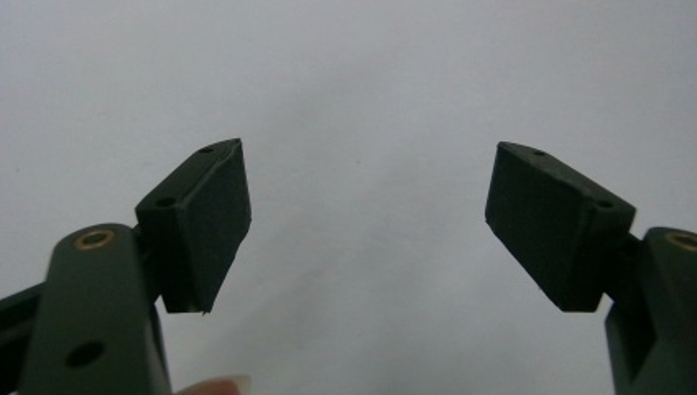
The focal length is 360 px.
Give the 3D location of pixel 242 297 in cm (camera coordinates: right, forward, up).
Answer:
(-4.4, 15.1, -4.3)

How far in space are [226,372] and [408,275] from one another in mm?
83

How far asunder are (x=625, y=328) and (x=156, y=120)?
20.4cm

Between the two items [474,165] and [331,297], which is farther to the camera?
[474,165]

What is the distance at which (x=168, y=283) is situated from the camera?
7.8 cm

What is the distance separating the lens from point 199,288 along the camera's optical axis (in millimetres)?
79

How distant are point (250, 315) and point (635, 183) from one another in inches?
7.39

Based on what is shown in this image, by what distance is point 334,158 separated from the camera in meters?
0.18

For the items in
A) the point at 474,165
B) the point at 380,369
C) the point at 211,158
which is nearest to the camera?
the point at 211,158

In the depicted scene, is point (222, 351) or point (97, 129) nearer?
point (222, 351)

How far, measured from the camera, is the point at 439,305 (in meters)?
0.15

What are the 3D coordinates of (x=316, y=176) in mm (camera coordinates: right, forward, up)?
(-15, 172, 10)

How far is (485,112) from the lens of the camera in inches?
7.29

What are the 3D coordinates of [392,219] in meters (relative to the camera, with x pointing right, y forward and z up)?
(0.021, 0.163, -0.010)

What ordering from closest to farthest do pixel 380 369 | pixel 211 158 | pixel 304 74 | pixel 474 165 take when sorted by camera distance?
pixel 211 158, pixel 380 369, pixel 474 165, pixel 304 74

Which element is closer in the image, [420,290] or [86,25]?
[420,290]

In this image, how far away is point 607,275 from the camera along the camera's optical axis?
79 millimetres

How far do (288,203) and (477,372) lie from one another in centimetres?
10.6

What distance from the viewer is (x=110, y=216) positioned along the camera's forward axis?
16.6 cm

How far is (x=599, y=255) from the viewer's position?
0.08m

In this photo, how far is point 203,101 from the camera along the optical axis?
19.0 cm

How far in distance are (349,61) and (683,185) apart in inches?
6.93

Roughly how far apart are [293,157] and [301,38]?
0.08 m
